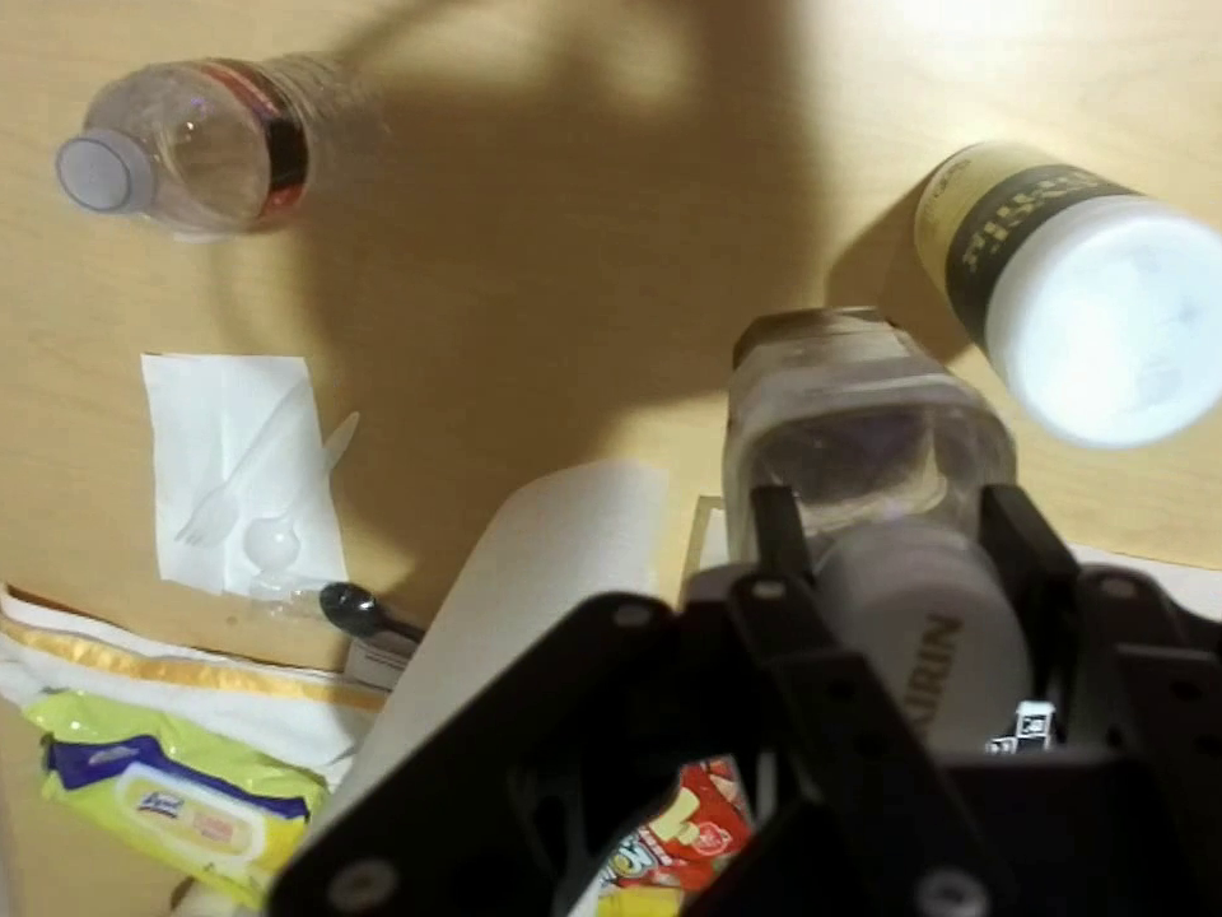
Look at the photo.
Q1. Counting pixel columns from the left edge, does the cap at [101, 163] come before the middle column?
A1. yes

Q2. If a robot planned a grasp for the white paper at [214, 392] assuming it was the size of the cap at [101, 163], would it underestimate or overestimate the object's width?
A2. underestimate

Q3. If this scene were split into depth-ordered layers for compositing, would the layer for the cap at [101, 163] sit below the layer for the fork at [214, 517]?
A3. no

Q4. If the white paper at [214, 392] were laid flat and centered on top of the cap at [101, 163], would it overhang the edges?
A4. yes

